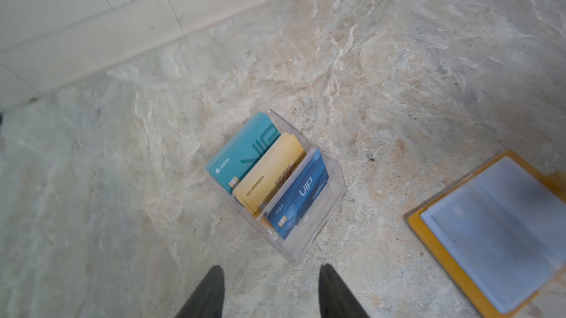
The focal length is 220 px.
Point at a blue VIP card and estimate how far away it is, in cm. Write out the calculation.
Location: (291, 202)
Edge pixels: (272, 226), (323, 162)
Span in pixels = √((323 − 272)² + (226 − 162)²) = 82 px
True span ≈ 8.8 cm
Depth = focal length × true span ÷ span in pixels = 220 × 8.8 ÷ 82 = 23.6 cm
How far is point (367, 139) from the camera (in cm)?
30.3
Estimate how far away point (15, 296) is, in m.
0.264
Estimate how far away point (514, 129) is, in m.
0.286
